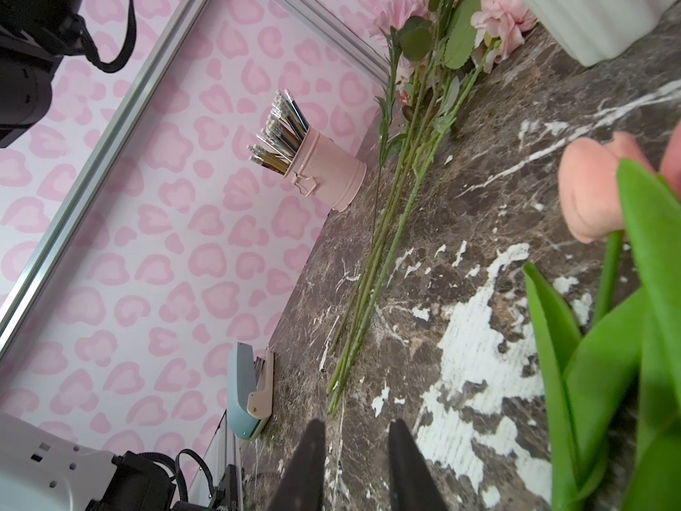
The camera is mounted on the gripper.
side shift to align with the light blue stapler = 15.7 cm to the left
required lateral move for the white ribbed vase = Right
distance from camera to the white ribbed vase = 17.4 cm
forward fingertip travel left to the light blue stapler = 28.8 cm
